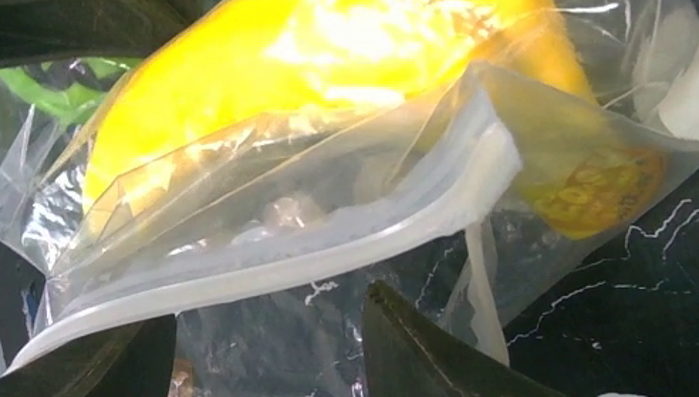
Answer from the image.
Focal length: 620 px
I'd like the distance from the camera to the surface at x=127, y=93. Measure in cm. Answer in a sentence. The surface at x=127, y=93 appears at a camera distance of 14.1 cm.
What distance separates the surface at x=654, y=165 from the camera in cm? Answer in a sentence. Seen from the camera, the surface at x=654, y=165 lies at a depth of 12.9 cm.
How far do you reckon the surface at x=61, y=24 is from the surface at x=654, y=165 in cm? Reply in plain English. Straight-line distance, the surface at x=61, y=24 to the surface at x=654, y=165: 14.1 cm.
